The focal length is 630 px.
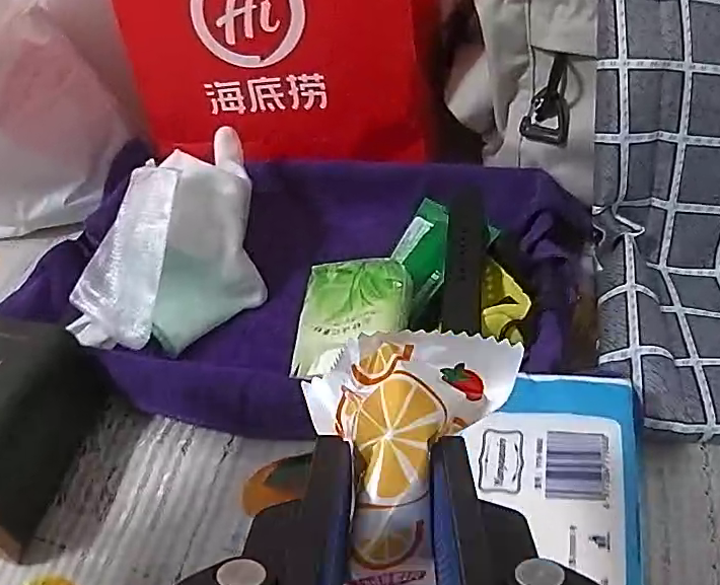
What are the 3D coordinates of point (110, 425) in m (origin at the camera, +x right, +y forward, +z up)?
(-0.147, 0.340, -0.077)

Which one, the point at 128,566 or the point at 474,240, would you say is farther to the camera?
the point at 474,240

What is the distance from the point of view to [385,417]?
120mm

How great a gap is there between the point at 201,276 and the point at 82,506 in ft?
0.514

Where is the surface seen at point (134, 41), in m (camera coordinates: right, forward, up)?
(-0.175, 0.432, 0.192)

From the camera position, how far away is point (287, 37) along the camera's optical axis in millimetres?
403

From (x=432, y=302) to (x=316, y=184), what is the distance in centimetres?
16.5

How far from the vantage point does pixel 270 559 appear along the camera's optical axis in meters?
0.080

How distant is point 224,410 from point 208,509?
0.052 metres

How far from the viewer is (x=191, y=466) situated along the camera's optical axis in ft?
1.029

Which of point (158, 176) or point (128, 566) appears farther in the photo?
point (158, 176)

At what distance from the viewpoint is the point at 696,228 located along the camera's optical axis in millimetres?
343

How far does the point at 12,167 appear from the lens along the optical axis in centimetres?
44.0

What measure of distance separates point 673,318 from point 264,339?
23.8 cm

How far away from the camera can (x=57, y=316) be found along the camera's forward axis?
1.291ft

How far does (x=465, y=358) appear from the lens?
0.458 feet

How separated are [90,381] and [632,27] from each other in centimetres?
36.3

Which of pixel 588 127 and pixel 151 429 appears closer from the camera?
pixel 151 429

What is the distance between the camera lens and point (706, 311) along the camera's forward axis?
0.321 meters

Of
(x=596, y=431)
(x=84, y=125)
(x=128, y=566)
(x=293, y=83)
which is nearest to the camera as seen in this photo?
(x=596, y=431)

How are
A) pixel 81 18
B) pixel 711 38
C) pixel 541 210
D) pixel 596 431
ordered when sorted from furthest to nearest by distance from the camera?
1. pixel 81 18
2. pixel 541 210
3. pixel 711 38
4. pixel 596 431

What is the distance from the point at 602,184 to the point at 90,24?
0.499 m

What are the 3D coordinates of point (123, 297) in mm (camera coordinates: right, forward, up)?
(-149, 374, -3)
